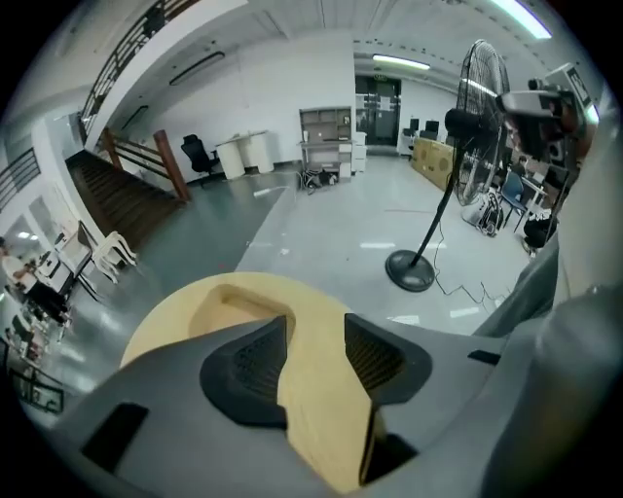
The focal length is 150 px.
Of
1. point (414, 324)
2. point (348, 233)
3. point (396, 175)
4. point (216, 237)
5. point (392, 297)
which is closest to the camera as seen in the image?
point (414, 324)

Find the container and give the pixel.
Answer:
(235, 304)

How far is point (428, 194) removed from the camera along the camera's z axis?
6.950 feet

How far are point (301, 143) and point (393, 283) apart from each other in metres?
2.63

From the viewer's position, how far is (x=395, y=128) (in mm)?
3868

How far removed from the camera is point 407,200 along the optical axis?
196.4 cm

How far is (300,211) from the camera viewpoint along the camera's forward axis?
1.92 m

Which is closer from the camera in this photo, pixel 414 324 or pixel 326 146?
pixel 414 324

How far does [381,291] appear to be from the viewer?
3.277 ft

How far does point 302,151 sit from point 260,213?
174.0 centimetres

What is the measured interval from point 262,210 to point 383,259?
1.25m

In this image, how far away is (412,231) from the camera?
1.46 m

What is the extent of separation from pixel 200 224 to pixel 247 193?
0.76 meters

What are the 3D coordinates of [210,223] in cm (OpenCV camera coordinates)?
(-112.5, -25.0, 139.5)

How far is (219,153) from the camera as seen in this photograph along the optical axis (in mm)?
2238

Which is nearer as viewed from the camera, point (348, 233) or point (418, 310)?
point (418, 310)

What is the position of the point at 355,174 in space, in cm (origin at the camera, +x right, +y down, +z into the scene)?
(88.1, -152.8, 288.5)

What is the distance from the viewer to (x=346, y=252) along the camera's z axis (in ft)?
4.33
